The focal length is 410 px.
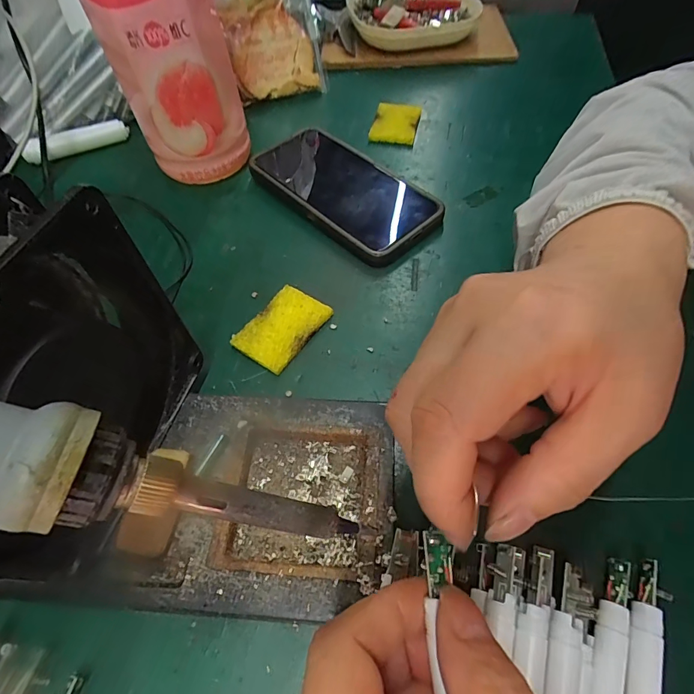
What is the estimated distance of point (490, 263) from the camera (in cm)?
28.6

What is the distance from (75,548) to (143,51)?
0.951 ft

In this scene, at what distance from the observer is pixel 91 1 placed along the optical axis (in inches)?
9.65

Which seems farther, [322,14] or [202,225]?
[322,14]

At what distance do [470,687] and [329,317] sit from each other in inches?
7.72

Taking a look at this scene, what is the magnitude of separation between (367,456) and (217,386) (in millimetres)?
100

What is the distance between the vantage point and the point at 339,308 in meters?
0.269

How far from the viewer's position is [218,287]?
28.3cm

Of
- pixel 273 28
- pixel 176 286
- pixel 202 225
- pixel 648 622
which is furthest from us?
pixel 273 28

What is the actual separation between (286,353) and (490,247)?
0.550ft

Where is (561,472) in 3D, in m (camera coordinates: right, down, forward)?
(0.064, 0.037, 0.121)

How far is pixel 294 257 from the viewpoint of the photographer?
0.296 metres

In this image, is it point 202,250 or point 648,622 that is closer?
point 648,622

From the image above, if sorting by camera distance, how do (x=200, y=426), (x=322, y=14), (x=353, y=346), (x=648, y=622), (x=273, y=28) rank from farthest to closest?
(x=322, y=14)
(x=273, y=28)
(x=353, y=346)
(x=200, y=426)
(x=648, y=622)

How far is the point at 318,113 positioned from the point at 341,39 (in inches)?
5.27

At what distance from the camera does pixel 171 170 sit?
1.098ft

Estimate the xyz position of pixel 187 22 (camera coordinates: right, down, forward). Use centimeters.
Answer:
(-10.1, -20.4, 25.6)

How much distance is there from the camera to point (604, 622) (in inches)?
6.47

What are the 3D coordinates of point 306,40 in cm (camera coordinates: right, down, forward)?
(-3.9, -29.7, 39.3)

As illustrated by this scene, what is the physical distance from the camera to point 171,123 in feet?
0.986

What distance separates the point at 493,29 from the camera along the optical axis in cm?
46.2

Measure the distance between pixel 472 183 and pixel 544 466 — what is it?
0.886 feet

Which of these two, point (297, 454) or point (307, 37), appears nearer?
point (297, 454)
